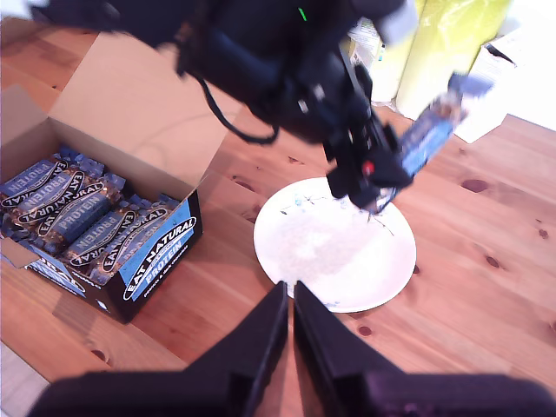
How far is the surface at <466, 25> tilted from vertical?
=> 3°
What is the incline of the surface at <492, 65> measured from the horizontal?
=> 87°
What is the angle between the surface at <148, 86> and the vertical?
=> 60°
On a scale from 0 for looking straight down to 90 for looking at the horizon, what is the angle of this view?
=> 40°
